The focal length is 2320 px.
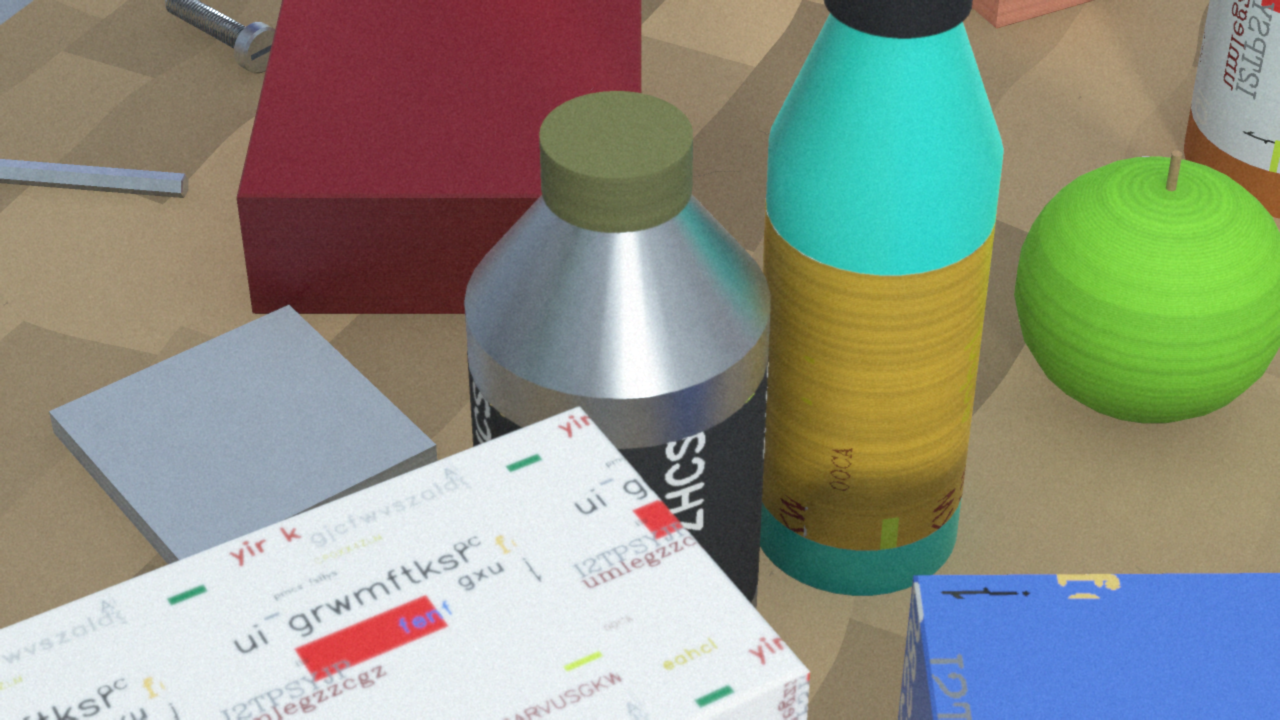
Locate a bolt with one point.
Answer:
[228,32]

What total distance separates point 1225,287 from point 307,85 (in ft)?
0.83

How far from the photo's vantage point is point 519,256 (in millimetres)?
462

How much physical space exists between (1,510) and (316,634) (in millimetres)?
271

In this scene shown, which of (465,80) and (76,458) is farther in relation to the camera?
(465,80)

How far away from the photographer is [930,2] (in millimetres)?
450

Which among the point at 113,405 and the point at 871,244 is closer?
the point at 871,244

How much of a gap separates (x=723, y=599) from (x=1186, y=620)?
16.0 centimetres

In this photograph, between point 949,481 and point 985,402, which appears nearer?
point 949,481

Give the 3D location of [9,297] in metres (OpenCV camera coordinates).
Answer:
(-0.171, -0.017, 0.628)

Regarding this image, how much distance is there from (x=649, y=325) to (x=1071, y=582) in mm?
98

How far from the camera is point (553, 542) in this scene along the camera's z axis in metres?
0.33

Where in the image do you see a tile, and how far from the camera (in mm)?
(238, 435), 574 mm

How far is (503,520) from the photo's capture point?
334 mm

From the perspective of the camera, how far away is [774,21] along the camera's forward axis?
735 millimetres

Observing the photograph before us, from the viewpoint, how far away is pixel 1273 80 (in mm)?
630

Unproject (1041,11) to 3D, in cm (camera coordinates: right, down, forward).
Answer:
(12.7, -11.1, 73.5)

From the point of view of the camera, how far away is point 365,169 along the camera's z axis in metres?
0.60

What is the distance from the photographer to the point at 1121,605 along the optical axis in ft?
1.49
